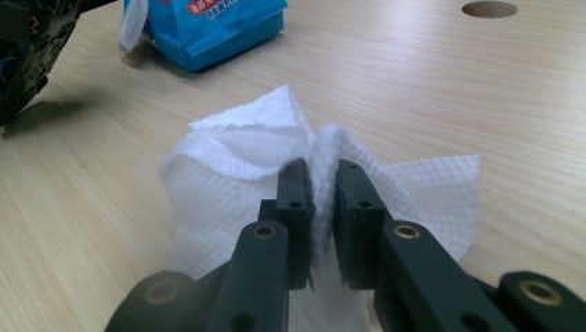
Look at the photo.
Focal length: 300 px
Between the point at 173,98 and the point at 114,209, the object deeper in the scene is the point at 173,98.
In this image, the depth of the point at 38,114 is roughly 26.6 centimetres.
Between the point at 22,111 and the point at 445,90, the one lying at greater depth is the point at 22,111.
